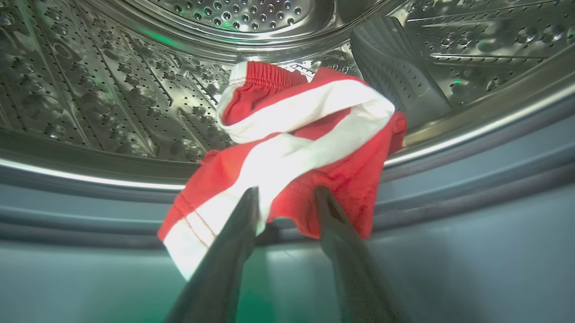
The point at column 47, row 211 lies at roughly 4 in from the camera.
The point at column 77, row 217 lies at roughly 4 in from the camera.
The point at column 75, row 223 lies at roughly 4 in from the camera.
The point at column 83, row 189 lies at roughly 5 in from the camera.
